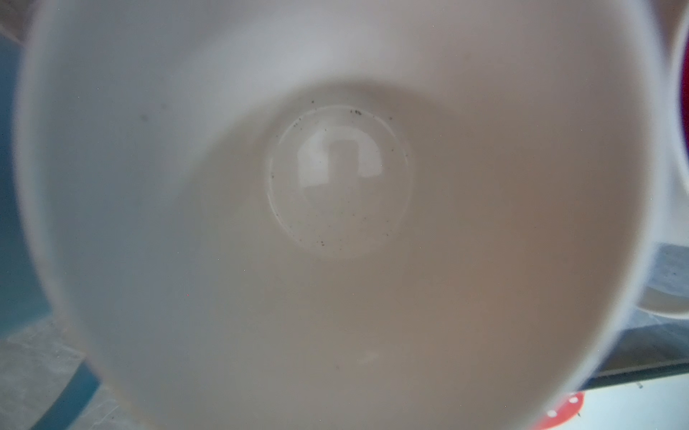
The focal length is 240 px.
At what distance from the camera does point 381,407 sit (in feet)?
0.190

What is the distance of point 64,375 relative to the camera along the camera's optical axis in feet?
0.506

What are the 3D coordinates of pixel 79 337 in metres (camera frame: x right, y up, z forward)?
(-0.044, -0.021, 0.042)

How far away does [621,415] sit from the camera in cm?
16.2

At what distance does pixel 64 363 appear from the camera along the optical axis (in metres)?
0.154

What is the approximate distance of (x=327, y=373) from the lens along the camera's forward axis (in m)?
0.072

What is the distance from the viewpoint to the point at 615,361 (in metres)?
0.156

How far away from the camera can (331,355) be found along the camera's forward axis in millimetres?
79

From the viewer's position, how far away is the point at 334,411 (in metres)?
0.080

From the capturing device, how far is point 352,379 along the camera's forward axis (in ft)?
0.228
